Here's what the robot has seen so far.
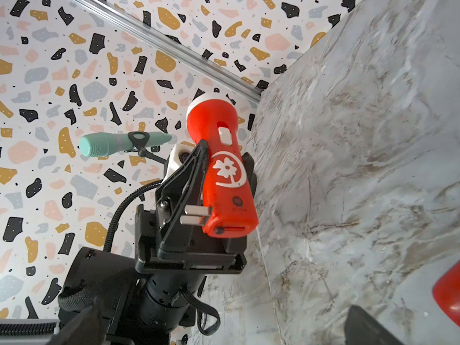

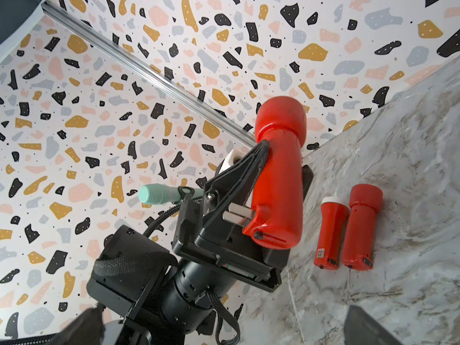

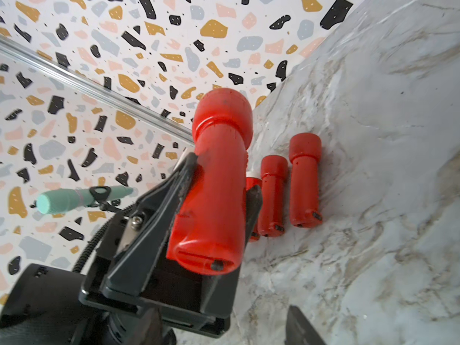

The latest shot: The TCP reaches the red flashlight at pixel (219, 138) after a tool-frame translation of 0.1 inches to the left, 1.6 inches up and 3.4 inches forward.
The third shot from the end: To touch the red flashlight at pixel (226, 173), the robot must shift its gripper 0.1 inches to the right, 0.4 inches up and 3.9 inches forward.
